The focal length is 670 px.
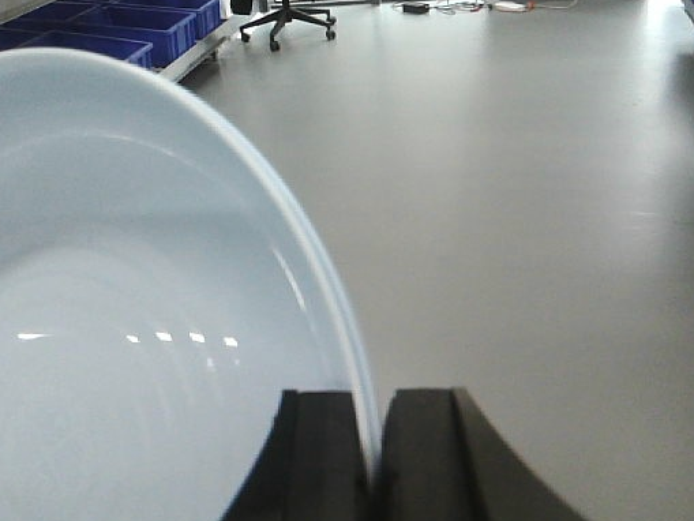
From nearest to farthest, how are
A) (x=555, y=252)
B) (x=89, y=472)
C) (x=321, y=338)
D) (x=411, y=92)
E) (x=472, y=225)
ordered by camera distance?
(x=321, y=338) → (x=89, y=472) → (x=555, y=252) → (x=472, y=225) → (x=411, y=92)

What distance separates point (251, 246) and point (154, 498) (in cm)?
6.1

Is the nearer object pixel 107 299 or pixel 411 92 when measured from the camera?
pixel 107 299

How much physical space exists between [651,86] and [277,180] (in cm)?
311.8

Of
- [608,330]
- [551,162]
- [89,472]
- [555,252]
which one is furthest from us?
[551,162]

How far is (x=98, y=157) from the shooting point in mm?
158

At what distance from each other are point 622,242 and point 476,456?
1971 millimetres

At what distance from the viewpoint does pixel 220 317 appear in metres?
0.154

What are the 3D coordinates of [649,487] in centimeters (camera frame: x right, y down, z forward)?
(55.3, 41.5, 122.7)

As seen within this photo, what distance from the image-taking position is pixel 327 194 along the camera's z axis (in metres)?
2.384

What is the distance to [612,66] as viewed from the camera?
313.3 centimetres

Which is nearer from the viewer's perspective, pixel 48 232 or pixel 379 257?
pixel 48 232

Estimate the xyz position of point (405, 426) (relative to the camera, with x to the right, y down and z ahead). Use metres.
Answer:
(0.009, 0.025, 0.101)

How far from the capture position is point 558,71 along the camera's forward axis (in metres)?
3.172

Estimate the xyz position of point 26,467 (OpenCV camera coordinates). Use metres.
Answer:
(-0.075, 0.049, 0.164)

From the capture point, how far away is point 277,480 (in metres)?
0.091

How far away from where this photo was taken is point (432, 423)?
0.101 meters

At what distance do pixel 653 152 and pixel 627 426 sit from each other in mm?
1330

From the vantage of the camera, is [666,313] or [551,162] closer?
[666,313]

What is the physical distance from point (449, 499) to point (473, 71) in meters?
3.429

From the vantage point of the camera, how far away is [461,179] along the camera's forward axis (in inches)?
92.96

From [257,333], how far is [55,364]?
5.2cm

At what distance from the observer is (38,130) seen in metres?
0.159
